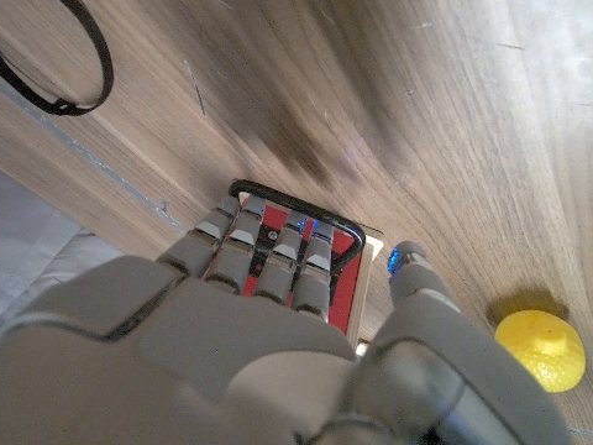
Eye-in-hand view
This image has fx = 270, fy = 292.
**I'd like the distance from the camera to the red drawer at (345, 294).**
From where the picture was taken, the red drawer at (345, 294) is about 8.5 inches away.

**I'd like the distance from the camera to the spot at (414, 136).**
From where the picture was taken, the spot at (414, 136) is about 6.8 inches away.

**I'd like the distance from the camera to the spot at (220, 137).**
From where the picture was taken, the spot at (220, 137) is about 8.8 inches away.

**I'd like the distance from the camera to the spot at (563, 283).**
From where the picture was taken, the spot at (563, 283) is about 8.7 inches away.

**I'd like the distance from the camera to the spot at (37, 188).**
From where the picture was taken, the spot at (37, 188) is about 17.1 inches away.

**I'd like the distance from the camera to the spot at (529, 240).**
From where the picture was taken, the spot at (529, 240) is about 7.9 inches away.

